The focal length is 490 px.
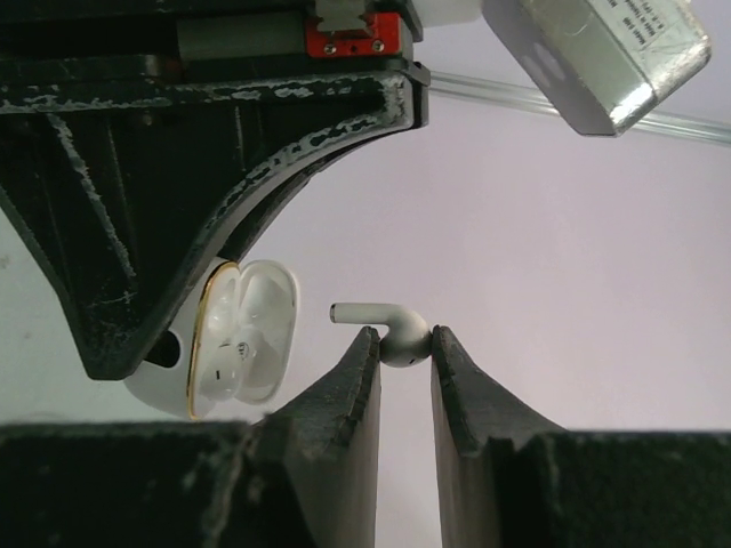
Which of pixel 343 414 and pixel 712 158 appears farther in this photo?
pixel 712 158

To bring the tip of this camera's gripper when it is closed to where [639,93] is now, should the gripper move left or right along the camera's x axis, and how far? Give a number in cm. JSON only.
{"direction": "right", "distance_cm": 4.1}

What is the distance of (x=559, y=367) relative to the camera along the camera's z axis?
75.6 cm

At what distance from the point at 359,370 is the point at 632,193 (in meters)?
0.876

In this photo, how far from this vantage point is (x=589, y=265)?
79.7 centimetres

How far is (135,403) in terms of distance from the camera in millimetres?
625

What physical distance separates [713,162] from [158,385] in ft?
3.247

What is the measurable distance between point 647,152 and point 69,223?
94.2 centimetres

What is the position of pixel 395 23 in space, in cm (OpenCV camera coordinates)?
(0.6, -5.1, 9.8)

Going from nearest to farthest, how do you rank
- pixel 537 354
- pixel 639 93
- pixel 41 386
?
1. pixel 639 93
2. pixel 41 386
3. pixel 537 354

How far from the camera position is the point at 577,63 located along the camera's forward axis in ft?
0.301

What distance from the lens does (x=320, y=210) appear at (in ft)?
2.881

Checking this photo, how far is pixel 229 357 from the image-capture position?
158 millimetres

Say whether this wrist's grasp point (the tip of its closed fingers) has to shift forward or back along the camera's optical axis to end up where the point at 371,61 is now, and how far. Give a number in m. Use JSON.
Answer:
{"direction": "back", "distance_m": 0.048}

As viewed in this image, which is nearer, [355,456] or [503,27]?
[355,456]

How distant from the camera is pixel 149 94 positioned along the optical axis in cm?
10.5

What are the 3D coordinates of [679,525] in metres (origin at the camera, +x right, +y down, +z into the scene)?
(0.019, 0.016, 0.029)

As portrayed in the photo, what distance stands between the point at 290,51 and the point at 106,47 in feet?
0.138

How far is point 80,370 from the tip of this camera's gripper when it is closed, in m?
0.467

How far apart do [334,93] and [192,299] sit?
0.077 m

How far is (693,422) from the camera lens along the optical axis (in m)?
0.711

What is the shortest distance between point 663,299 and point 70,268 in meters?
0.848

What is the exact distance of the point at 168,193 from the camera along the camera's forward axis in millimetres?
124

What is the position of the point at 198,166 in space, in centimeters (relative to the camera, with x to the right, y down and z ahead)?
(-3.9, -2.5, 11.9)

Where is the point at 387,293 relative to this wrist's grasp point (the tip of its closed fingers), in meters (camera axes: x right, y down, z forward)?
(0.027, 0.015, 0.679)

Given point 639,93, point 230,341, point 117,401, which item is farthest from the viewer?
point 117,401

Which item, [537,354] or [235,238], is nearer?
[235,238]
